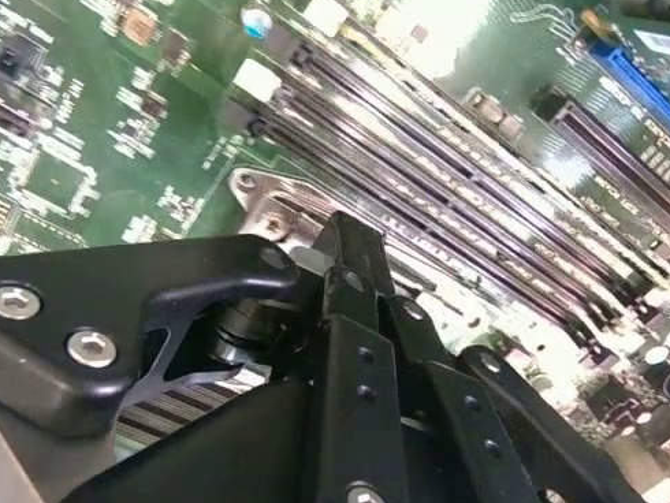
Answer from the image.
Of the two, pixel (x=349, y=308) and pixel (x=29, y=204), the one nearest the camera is pixel (x=349, y=308).
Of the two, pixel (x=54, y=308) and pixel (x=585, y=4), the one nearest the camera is pixel (x=54, y=308).
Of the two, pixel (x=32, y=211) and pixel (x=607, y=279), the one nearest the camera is pixel (x=32, y=211).
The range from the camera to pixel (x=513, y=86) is 16cm.
